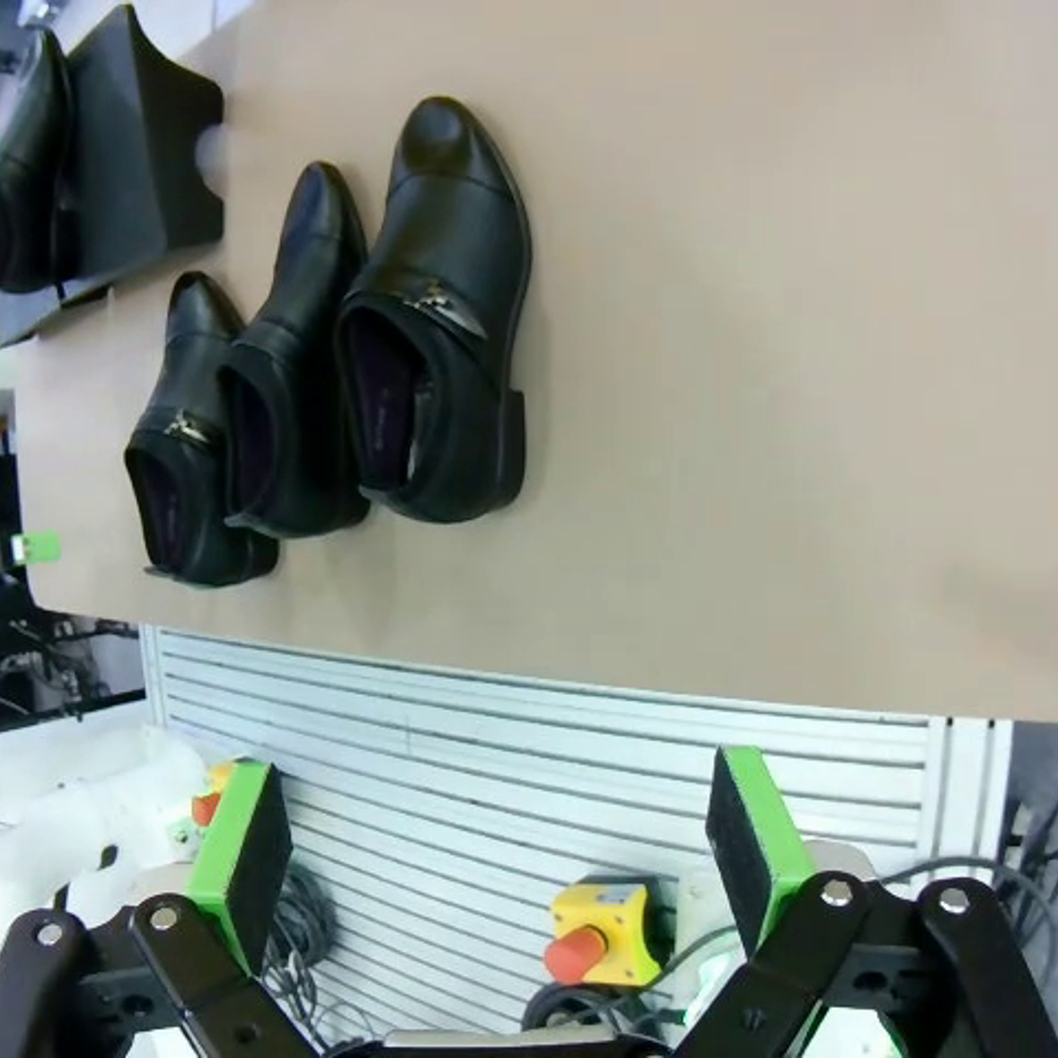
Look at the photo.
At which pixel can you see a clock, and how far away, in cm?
clock not visible
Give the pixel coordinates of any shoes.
(x=430, y=329)
